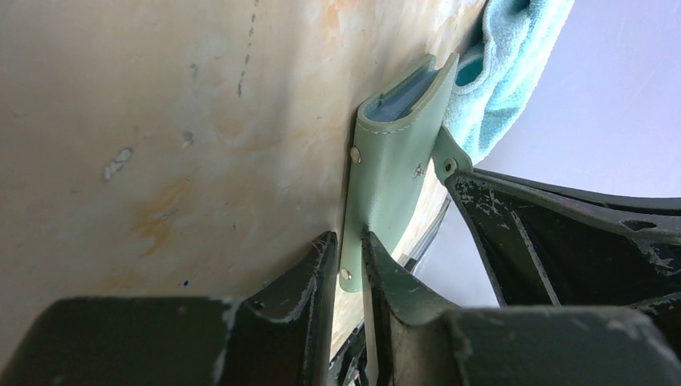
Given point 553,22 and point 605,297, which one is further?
point 553,22

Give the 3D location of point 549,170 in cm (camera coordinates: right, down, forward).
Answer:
(33.2, -3.7, 56.2)

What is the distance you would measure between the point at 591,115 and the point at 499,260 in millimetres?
478

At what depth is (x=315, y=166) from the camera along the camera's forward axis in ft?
0.368

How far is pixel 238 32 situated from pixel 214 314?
49 mm

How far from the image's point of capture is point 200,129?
2.52 inches

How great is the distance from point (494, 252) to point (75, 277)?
15.9cm

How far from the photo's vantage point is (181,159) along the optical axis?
0.063m

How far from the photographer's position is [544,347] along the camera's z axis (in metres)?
0.032

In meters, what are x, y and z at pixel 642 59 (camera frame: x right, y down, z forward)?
(0.401, -0.180, 0.464)

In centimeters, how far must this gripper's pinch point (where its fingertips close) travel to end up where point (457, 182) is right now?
6.5

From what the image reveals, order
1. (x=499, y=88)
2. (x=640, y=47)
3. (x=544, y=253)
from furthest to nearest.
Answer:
(x=640, y=47) > (x=499, y=88) > (x=544, y=253)

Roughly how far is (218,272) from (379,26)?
0.088m

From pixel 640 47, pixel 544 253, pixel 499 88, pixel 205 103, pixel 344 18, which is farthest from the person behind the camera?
pixel 640 47

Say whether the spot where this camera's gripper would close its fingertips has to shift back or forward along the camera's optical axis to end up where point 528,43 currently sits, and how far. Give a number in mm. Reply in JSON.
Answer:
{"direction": "forward", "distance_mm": 122}

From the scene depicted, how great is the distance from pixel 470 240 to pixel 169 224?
0.667m

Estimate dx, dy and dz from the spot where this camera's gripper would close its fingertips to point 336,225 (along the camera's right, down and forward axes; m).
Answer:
(-0.004, -0.005, 0.004)

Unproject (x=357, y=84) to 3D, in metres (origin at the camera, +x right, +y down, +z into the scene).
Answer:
(0.004, -0.036, 0.114)

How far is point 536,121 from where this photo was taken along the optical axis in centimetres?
55.1

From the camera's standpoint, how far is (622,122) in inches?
19.47

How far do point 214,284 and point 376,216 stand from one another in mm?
75

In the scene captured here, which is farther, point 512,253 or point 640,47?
point 640,47

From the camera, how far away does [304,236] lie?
128 millimetres

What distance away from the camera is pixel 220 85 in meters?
0.064

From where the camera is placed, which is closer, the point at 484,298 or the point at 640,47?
the point at 640,47

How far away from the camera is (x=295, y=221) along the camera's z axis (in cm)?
11.6

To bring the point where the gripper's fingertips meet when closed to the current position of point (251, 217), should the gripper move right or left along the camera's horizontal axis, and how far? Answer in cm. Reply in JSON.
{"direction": "left", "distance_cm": 2.5}
